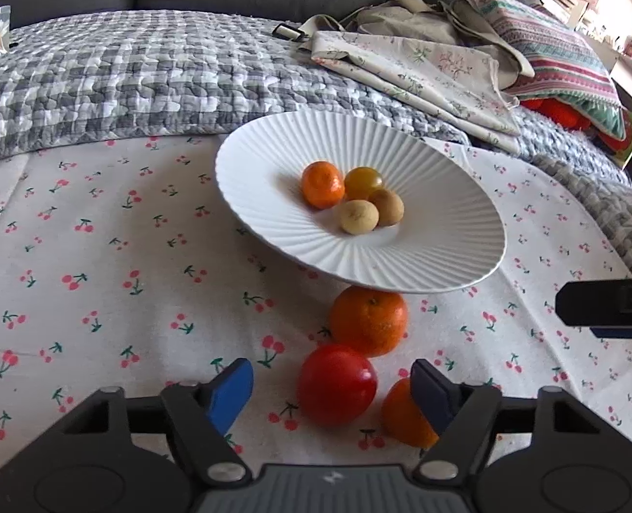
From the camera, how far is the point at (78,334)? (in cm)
Its depth is about 16 cm.

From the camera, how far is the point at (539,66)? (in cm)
Its depth is about 50 cm.

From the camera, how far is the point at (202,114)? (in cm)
Its depth is about 31 cm.

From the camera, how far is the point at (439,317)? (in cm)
Its depth is about 22 cm.

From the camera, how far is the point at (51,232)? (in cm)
Its depth is about 20 cm.

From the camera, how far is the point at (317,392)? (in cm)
Its depth is about 15 cm.

